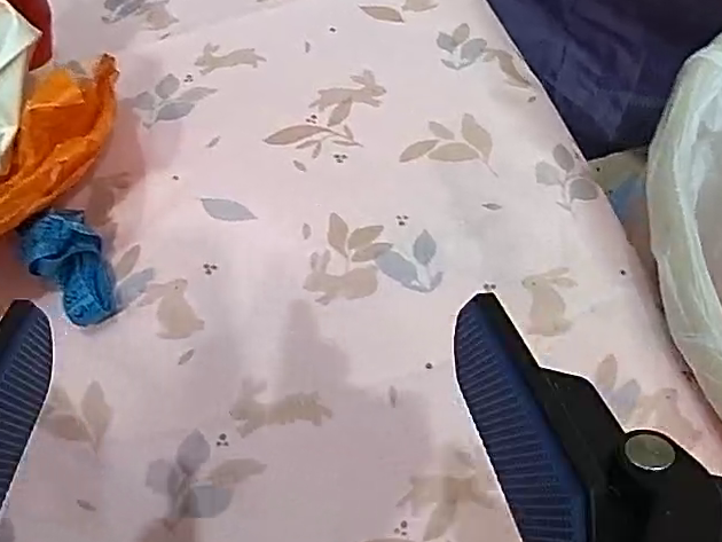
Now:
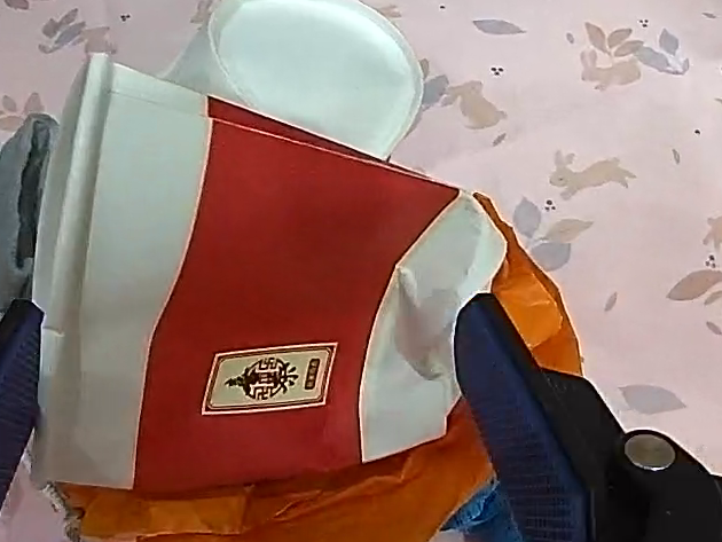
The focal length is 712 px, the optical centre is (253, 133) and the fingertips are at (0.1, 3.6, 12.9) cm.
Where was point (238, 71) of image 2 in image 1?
out of view
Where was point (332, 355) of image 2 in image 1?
out of view
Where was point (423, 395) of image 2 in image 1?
out of view
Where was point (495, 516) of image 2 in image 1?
[67, 259]
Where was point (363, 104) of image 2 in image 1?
out of view
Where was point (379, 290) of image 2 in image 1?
out of view
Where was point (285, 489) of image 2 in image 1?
out of view
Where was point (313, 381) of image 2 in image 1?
out of view
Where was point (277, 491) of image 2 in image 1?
out of view
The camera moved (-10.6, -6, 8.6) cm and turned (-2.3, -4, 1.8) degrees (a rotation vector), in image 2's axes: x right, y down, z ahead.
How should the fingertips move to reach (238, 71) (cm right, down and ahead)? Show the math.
In image 1: out of view, so can't triangulate
Depth: about 14.6 cm
Right of the camera = (x - centre x) * depth / focal length = (238 - 253) * 14.6 / 712 = -0.3 cm
Down from the camera = (y - centre y) * depth / focal length = (71 - 133) * 14.6 / 712 = -1.3 cm
Offset = (right, down, depth) - fingertips = (-0.3, -1.3, 14.6) - (0.1, 3.6, 12.9) = (-0.4, -4.9, 1.7) cm
Would closing now pinch that exact spot? no
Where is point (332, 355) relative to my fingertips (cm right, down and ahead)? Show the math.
In image 1: out of view, so can't triangulate
Depth: about 13.7 cm
Right of the camera: about 1.6 cm
Down from the camera: about 4.4 cm
Offset = (right, down, depth) - fingertips = (1.6, 4.4, 13.7) - (0.1, 3.6, 12.9) = (1.5, 0.8, 0.8) cm
Would closing now pinch that exact spot? maybe
